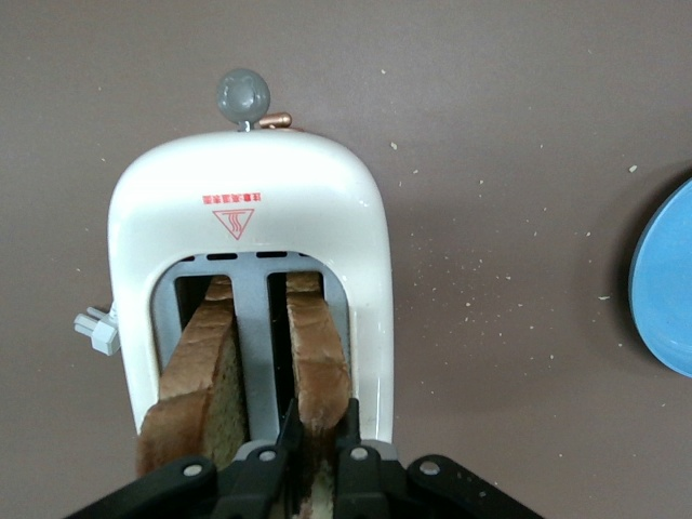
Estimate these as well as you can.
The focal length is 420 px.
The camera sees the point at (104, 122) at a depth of 31.7 centimetres.
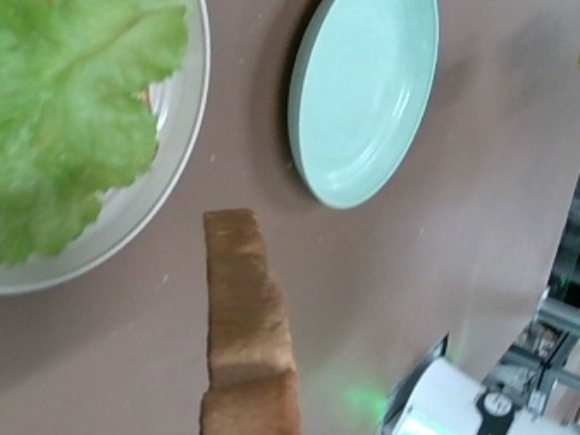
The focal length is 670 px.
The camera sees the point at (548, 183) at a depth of 128.7 centimetres.
